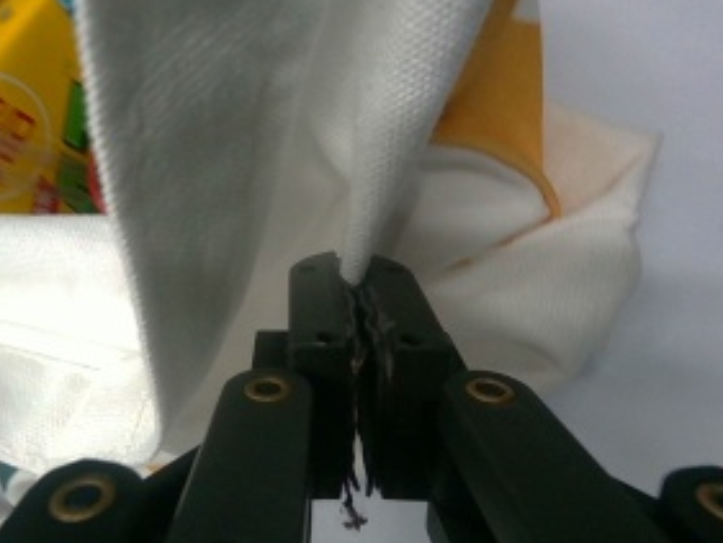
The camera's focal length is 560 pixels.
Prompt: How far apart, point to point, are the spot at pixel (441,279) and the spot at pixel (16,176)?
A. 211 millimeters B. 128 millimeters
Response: B. 128 millimeters

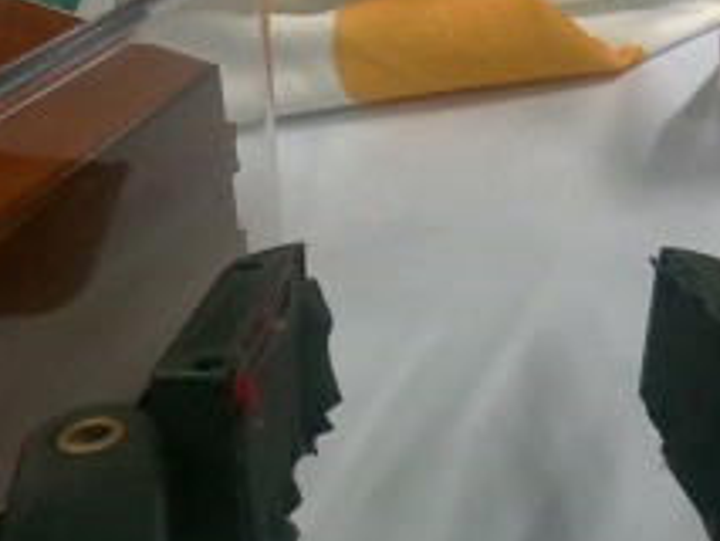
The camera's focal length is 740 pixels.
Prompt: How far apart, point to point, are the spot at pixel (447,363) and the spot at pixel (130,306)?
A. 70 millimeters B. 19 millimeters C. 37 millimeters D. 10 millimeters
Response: A. 70 millimeters

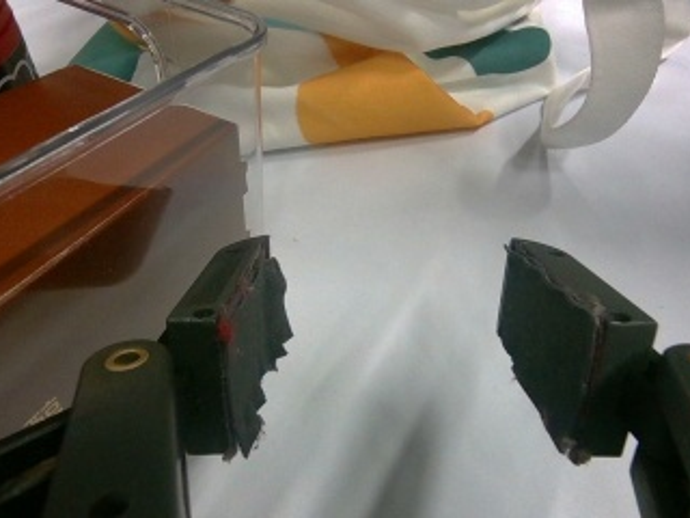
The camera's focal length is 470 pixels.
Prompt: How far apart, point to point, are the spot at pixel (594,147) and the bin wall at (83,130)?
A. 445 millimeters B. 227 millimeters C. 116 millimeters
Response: B. 227 millimeters

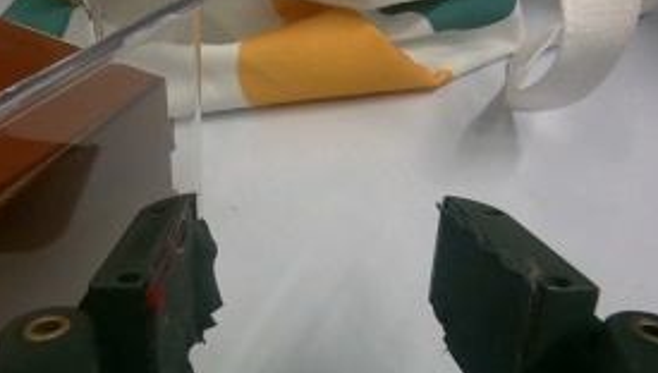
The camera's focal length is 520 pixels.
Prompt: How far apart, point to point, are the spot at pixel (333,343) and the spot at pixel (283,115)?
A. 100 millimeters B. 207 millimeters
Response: A. 100 millimeters

